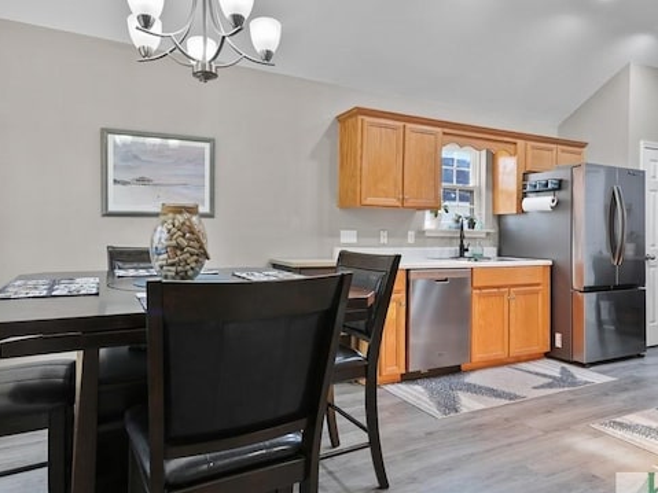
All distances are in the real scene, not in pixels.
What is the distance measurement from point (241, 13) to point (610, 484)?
2.64 m

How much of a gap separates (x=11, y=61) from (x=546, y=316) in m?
4.67

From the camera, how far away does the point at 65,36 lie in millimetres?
2944

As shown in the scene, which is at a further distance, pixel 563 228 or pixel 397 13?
pixel 563 228

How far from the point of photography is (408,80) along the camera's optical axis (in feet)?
13.3

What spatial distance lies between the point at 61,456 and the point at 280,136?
284cm

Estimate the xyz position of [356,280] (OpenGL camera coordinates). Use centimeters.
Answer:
(13, -17, -216)

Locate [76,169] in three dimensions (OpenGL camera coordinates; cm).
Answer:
(-174, 53, -302)

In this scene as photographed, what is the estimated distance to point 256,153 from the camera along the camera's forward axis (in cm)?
362

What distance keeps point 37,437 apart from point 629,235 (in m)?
4.89

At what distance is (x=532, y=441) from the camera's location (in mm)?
2501

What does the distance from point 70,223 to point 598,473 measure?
134 inches

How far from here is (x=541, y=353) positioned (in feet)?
13.8

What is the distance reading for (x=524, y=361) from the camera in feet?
13.5

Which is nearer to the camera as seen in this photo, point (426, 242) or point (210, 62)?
point (210, 62)

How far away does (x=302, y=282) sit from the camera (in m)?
1.01

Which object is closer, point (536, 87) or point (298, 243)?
point (298, 243)

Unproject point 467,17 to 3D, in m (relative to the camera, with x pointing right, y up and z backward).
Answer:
(1.12, 1.85, -3.61)

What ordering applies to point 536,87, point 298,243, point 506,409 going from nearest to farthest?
point 506,409 → point 298,243 → point 536,87

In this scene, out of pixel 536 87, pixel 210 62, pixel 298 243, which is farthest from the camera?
pixel 536 87

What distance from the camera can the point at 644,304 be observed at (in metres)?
4.32

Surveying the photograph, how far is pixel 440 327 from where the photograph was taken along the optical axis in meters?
3.60

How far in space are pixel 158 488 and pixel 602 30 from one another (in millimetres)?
4995
